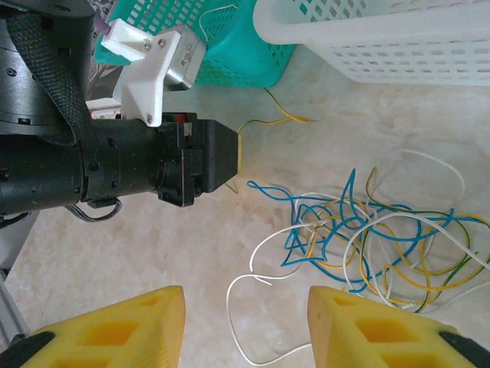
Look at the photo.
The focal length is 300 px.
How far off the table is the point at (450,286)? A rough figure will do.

Relative to the table, the height of the point at (450,286) is 0 in.

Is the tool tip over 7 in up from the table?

no

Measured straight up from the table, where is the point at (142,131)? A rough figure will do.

Relative to the table, the height of the point at (142,131) is 5 in.

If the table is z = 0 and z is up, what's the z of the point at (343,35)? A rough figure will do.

Relative to the table, the height of the point at (343,35) is 4 in.

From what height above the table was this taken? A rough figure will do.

The lens's height over the table is 9 in.

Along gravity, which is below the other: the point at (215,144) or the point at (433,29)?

Of the point at (215,144) and the point at (433,29), the point at (215,144) is lower.

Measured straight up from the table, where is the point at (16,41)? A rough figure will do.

Relative to the table, the height of the point at (16,41) is 8 in.

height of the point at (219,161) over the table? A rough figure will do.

The point at (219,161) is 3 in above the table.

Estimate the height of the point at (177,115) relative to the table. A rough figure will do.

The point at (177,115) is 4 in above the table.

